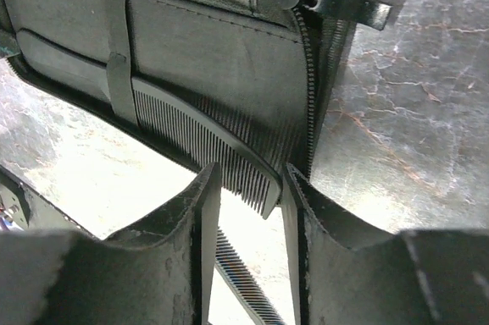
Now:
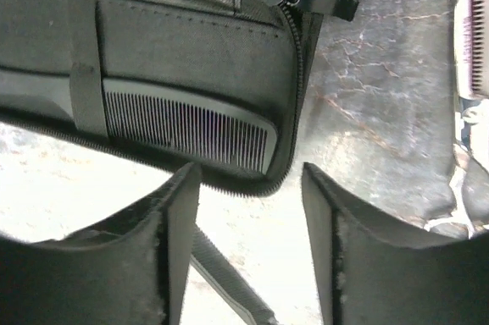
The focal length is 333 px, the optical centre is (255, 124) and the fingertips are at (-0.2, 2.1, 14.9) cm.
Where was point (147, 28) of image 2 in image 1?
[171, 23]
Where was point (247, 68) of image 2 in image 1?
[262, 72]
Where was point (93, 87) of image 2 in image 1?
[126, 77]
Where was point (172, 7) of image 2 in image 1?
[193, 2]
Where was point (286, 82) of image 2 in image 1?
[298, 90]
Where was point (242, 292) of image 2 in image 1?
[257, 299]
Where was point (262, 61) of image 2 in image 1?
[276, 66]
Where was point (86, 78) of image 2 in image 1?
[120, 67]
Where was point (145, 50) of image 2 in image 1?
[169, 45]
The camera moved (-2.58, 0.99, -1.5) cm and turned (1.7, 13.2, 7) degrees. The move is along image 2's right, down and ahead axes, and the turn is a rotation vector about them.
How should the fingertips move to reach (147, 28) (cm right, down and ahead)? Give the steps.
Same point in image 1: (171, 23)
Lens distortion: small
With the camera's turn undone = (171, 23) rotated by (-1.7, -13.2, -7) degrees = (71, 41)
Disparity in x = 71 - 147 = -76 px
Pixels from centre = 71 - 255 = -184 px
Depth = (focal length * move right - pixels from centre * move ahead) / disparity = (333 * (-2.58) - (-184) * (-1.5)) / (-76) = (-859.14 - 276) / (-76) = -1135.14 / (-76) = 14.9 cm
Right of the camera = (x - centre x) * depth / focal length = (147 - 255) * 14.9 / 333 = -4.8 cm
Down from the camera = (y - centre y) * depth / focal length = (28 - 124) * 14.9 / 333 = -4.3 cm
From the fingertips = (right, down, depth) - fingertips = (-4.8, -4.3, 14.9) - (-0.2, 2.1, 14.9) = (-4.6, -6.4, 0.0) cm
Between the fingers? no
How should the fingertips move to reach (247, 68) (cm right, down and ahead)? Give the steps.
Same point in image 1: (262, 72)
Lens distortion: small
With the camera's turn undone = (262, 72) rotated by (-1.7, -13.2, -7) degrees = (179, 85)
Disparity in x = 179 - 247 = -68 px
Pixels from centre = 179 - 255 = -76 px
Depth = (focal length * move right - pixels from centre * move ahead) / disparity = (333 * (-2.58) - (-76) * (-1.5)) / (-68) = (-859.14 - 114) / (-68) = -973.14 / (-68) = 14.3 cm
Right of the camera = (x - centre x) * depth / focal length = (247 - 255) * 14.3 / 333 = -0.3 cm
Down from the camera = (y - centre y) * depth / focal length = (68 - 124) * 14.3 / 333 = -2.4 cm
From the fingertips = (right, down, depth) - fingertips = (-0.3, -2.4, 14.3) - (-0.2, 2.1, 14.9) = (-0.1, -4.5, -0.6) cm
Between the fingers? no
